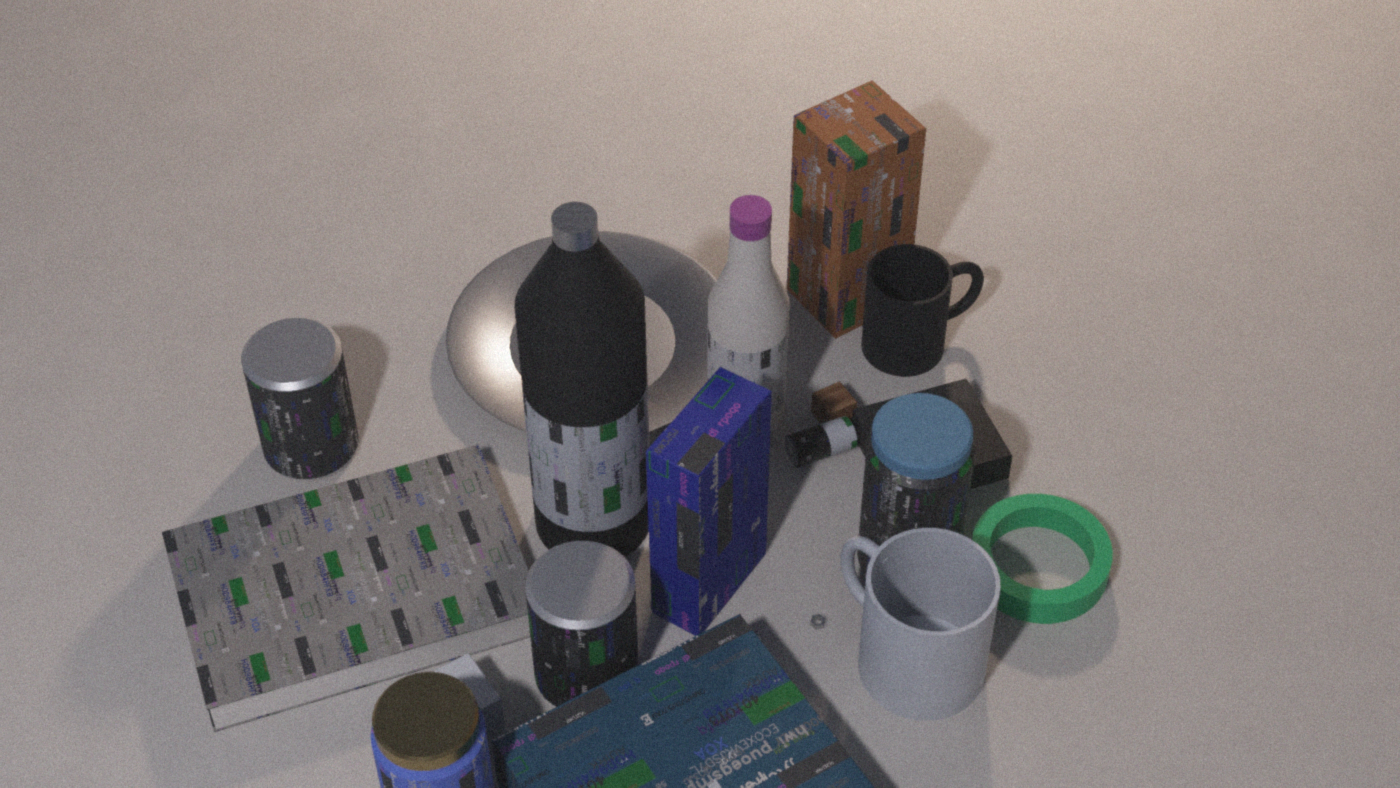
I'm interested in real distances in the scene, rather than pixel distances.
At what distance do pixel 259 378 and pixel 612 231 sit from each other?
38.1 cm

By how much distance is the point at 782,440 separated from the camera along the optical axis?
1.633 m

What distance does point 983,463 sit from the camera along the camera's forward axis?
62.25 inches

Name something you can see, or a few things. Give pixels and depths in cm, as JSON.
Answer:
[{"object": "mug", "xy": [906, 324], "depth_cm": 163.3}, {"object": "box", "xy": [849, 198], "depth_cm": 159.3}]

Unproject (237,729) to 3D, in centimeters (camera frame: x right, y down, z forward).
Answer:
(-32.2, 23.3, 145.7)

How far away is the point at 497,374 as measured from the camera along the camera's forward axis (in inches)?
65.62

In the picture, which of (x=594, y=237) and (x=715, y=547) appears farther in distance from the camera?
(x=715, y=547)

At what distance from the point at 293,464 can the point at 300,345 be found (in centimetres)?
9.8

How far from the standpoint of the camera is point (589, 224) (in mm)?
1346

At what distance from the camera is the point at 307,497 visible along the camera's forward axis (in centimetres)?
155.9

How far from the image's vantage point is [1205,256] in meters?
1.769

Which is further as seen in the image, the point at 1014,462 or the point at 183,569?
the point at 1014,462

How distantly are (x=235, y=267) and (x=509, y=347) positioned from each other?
0.255 metres

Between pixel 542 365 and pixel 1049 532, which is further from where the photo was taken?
pixel 1049 532

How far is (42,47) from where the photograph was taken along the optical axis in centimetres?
195.7

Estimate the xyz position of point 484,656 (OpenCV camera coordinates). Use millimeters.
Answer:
(-154, 188, 1498)

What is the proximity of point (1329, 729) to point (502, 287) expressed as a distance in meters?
0.733

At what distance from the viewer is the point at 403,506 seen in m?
1.553
